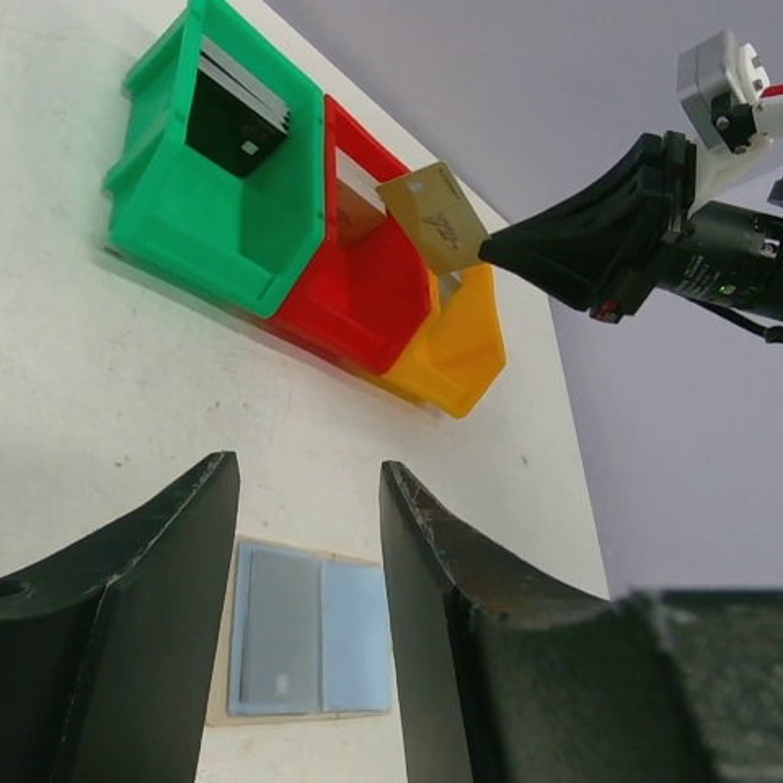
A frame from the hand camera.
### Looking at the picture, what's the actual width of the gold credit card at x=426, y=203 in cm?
4.8 centimetres

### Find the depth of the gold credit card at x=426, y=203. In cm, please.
41.6 centimetres

